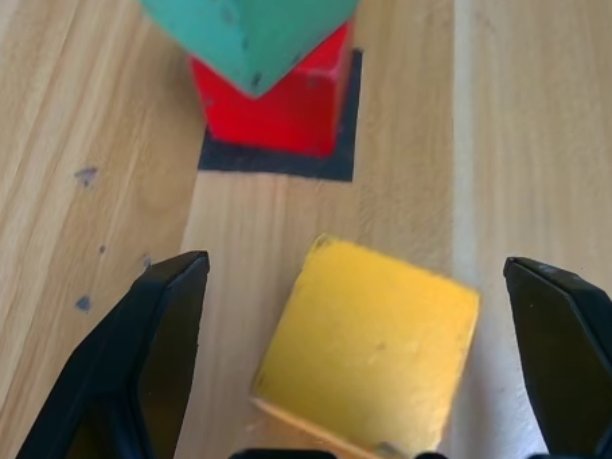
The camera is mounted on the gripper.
**Question:** Say the depth of the spot at pixel (374, 111). Answer in a sentence.
**Answer:** The camera is 181 mm from the spot at pixel (374, 111).

**Question:** Which of the spot at pixel (115, 22) or the spot at pixel (222, 358) is the shorter distance from the camera? Answer in a sentence.
**Answer:** It looks like the spot at pixel (222, 358) is nearer.

**Question:** Can you estimate how far the spot at pixel (225, 228) is from the spot at pixel (562, 380)? Tell me briefly.
**Answer:** Roughly 105 mm in a straight line.

**Question:** depth of the spot at pixel (562, 380)
Tell me briefly.
**Answer:** About 93 mm from the camera.

**Question:** What's the depth to the spot at pixel (367, 197)? Tell me briefly.
**Answer:** Estimated at 167 mm.

**Question:** nearer the camera? the spot at pixel (225, 228) or the spot at pixel (133, 15)
Tell me briefly.
**Answer:** The spot at pixel (225, 228), it seems.

**Question:** What is the Euclidean distance between the spot at pixel (133, 15) and the spot at pixel (367, 197)? Tell me briefly.
**Answer:** Best guess: 115 mm.

